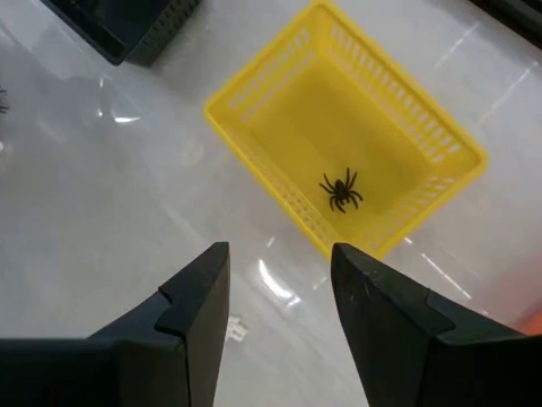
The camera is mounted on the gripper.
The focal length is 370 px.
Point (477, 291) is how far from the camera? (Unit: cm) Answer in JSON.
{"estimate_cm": 27.4}
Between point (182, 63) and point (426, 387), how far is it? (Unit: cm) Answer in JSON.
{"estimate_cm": 31.5}
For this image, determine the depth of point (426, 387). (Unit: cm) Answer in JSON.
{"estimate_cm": 6.5}
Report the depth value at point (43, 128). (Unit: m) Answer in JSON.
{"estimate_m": 0.340}
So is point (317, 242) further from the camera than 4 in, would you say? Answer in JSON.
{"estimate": true}
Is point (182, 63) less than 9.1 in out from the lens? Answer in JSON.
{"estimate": false}
